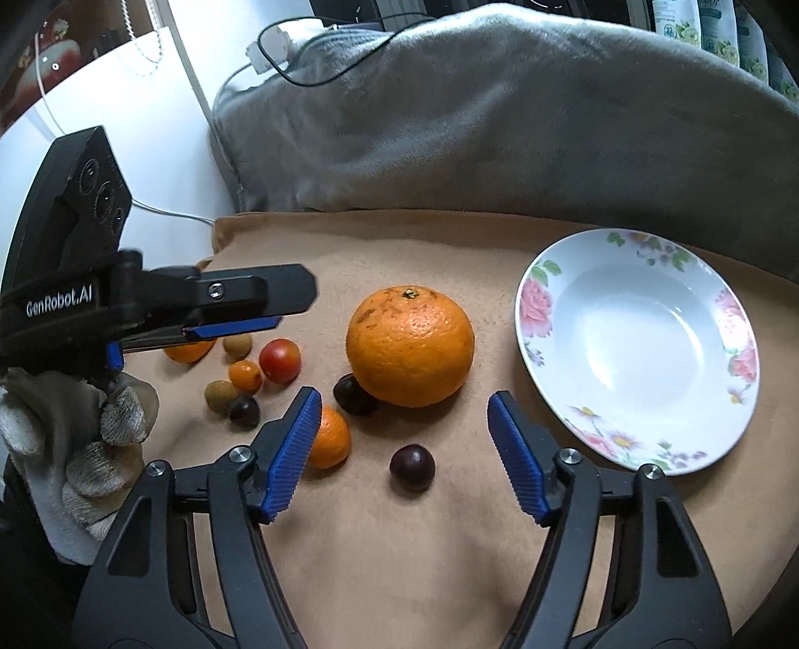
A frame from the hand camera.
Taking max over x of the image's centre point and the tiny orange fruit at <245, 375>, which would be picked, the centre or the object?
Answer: the centre
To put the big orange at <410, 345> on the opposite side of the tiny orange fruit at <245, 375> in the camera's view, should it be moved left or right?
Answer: left
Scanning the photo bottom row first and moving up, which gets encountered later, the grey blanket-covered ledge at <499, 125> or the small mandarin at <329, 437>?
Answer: the grey blanket-covered ledge
